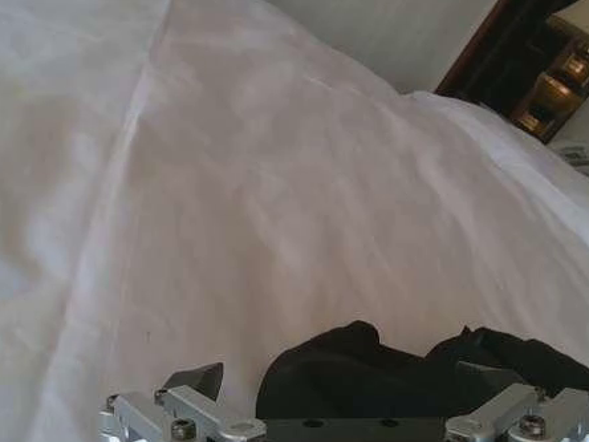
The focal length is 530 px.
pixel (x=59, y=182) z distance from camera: 11.1 inches
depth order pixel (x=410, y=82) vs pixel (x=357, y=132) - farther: Pixel (x=410, y=82)
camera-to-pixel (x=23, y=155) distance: 11.3 inches
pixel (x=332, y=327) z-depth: 12.3 inches
